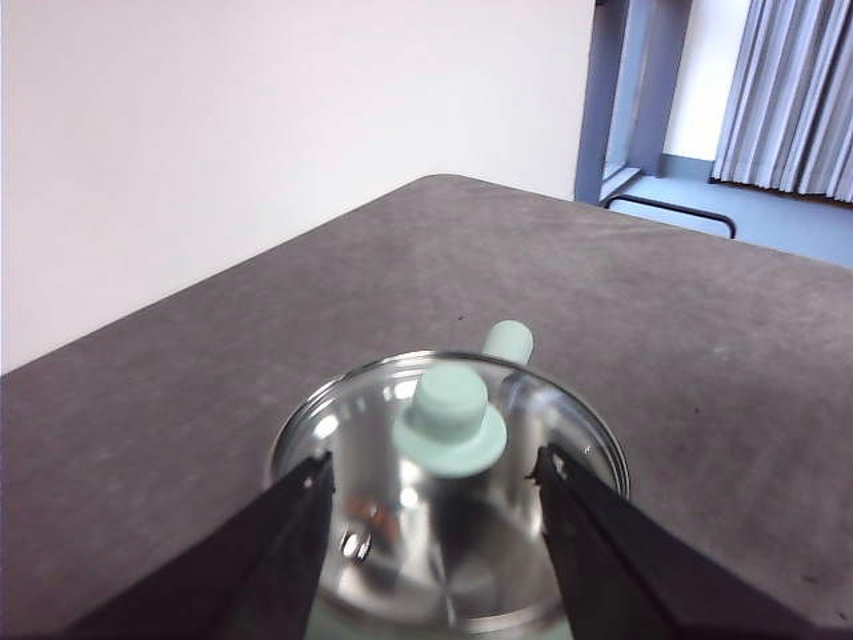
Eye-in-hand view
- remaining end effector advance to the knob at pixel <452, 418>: 4 inches
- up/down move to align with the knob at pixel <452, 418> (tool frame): down by 2 inches
